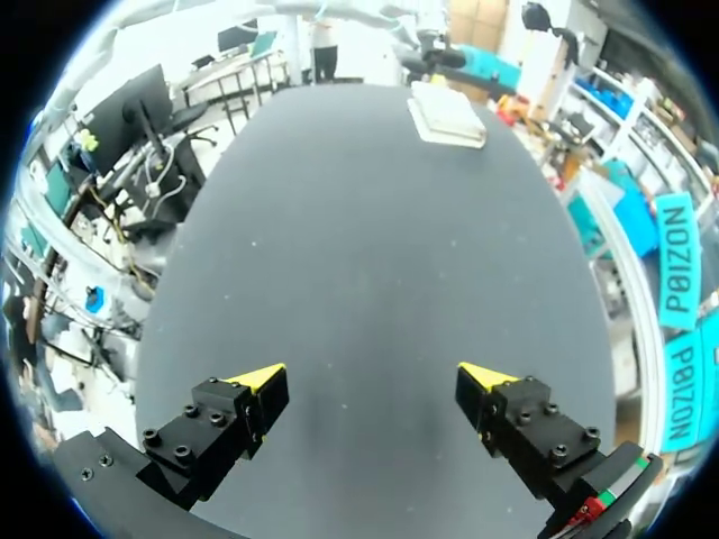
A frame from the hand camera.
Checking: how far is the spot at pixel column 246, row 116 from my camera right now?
1315 mm.

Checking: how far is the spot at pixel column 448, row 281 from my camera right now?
262 mm.

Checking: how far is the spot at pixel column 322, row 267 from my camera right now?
257 mm.

